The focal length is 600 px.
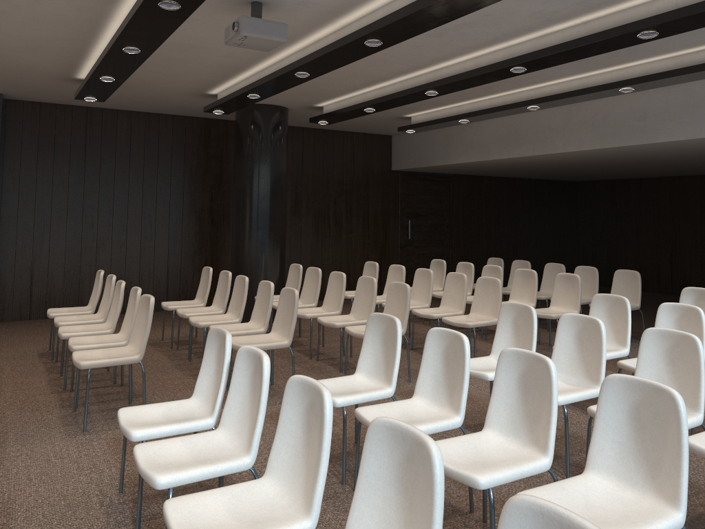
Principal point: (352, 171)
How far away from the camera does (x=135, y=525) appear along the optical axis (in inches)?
111

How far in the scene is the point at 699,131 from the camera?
6736 millimetres

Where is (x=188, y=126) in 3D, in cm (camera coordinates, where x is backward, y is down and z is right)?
(-995, -74, -271)

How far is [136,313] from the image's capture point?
16.7 ft

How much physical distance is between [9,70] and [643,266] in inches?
487

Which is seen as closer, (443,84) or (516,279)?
(443,84)

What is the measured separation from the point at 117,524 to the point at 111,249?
6.76 m

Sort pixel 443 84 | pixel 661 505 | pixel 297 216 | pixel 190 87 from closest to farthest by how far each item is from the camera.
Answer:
pixel 661 505 < pixel 443 84 < pixel 190 87 < pixel 297 216

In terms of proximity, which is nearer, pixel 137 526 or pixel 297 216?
pixel 137 526

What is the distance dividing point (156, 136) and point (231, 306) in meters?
4.21

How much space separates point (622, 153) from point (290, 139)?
5.48m

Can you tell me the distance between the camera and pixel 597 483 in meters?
2.47

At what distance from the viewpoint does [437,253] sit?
12.5m

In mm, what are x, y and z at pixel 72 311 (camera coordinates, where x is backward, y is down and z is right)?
(-6668, 1551, -3093)

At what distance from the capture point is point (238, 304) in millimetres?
6403

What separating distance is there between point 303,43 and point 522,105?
318cm

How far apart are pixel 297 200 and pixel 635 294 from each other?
5.70 metres

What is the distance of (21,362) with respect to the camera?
6.19 metres

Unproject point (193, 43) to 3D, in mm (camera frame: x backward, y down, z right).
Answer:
(-5698, -1210, -1505)

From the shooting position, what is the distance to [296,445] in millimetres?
2410

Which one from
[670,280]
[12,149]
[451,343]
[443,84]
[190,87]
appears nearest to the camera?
[451,343]

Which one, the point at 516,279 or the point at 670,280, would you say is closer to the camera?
the point at 516,279

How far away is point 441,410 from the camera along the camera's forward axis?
11.0ft
